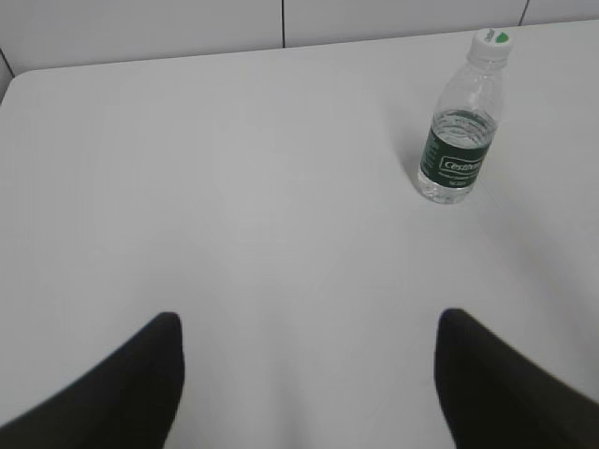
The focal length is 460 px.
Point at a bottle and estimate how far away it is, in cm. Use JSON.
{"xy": [461, 125], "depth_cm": 42.1}
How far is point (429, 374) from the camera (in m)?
0.37
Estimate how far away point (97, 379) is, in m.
0.09
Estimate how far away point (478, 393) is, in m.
0.10
